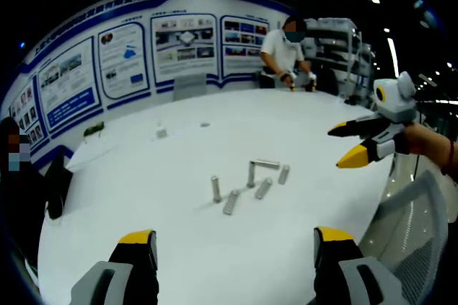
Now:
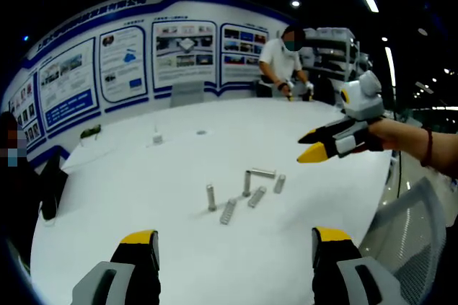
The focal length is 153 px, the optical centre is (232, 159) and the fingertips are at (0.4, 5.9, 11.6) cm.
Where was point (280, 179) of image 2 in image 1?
[284, 169]
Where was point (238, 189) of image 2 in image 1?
[242, 180]
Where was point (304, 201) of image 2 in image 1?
[308, 192]
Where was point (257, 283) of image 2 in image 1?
[260, 275]
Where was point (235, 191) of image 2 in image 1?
[239, 182]
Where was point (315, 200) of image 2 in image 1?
[320, 191]
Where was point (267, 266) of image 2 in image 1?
[272, 258]
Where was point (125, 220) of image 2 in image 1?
[128, 217]
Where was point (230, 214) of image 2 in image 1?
[233, 204]
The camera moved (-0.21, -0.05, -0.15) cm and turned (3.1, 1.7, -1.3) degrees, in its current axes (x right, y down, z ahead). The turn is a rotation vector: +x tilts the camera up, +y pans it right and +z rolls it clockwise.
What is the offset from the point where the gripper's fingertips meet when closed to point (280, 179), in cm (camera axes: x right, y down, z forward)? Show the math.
In image 1: (284, 169)
Lens distortion: small
Without the rotation = (284, 169) rotated by (-3.1, -1.7, 1.3) degrees = (279, 178)
Shift in x = 279 - 280 = -1 px, too small to triangulate
Depth by eye ≈ 33.8 cm
Right of the camera ≈ 11.0 cm
Down from the camera ≈ 4.5 cm
From the fingertips = (right, down, depth) - fingertips = (11.0, 4.5, 33.8) - (0.4, 5.9, 11.6) = (10.6, -1.4, 22.2) cm
Between the fingers? no
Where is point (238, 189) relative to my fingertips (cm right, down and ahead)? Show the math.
In image 1: (242, 180)
Lens distortion: small
Without the rotation = (242, 180) rotated by (-3.1, -1.7, 1.3) degrees = (237, 189)
Shift in x = 237 - 238 = -1 px, too small to triangulate
Depth by eye ≈ 32.3 cm
Right of the camera = (x - centre x) × depth / focal length = (238 - 232) × 32.3 / 153 = 1.3 cm
Down from the camera = (y - centre y) × depth / focal length = (189 - 159) × 32.3 / 153 = 6.3 cm
From the fingertips = (right, down, depth) - fingertips = (1.3, 6.3, 32.3) - (0.4, 5.9, 11.6) = (0.9, 0.4, 20.7) cm
Between the fingers? no
